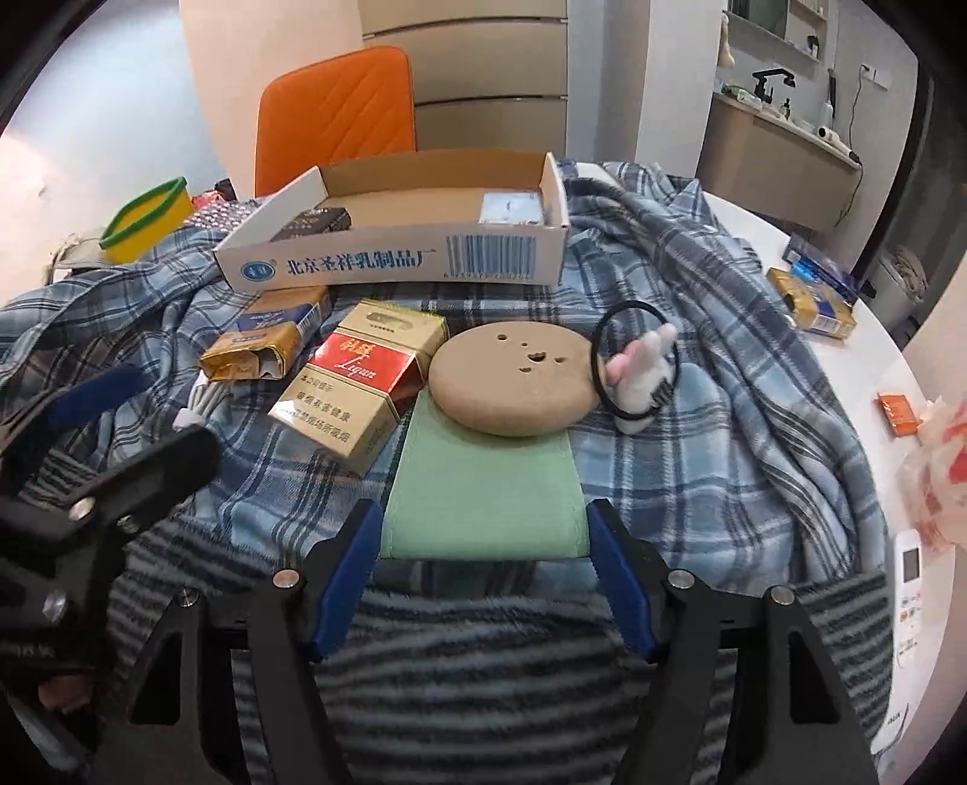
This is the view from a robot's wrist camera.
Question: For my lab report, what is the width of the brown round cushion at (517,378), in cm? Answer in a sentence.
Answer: The breadth of the brown round cushion at (517,378) is about 7.3 cm.

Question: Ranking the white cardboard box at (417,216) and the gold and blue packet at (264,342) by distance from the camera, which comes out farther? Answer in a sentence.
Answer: Between the white cardboard box at (417,216) and the gold and blue packet at (264,342), the object deeper in the scene is the white cardboard box.

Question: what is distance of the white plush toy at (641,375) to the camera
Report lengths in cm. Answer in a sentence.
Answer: Along the camera's viewing axis, the white plush toy at (641,375) is 15.5 cm out.

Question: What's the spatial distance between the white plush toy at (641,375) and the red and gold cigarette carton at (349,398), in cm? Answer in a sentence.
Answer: A straight line from the white plush toy at (641,375) to the red and gold cigarette carton at (349,398) would be 13.1 cm long.

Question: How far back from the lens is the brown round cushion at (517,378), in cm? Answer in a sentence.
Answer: The brown round cushion at (517,378) sits 16.1 cm from the camera.

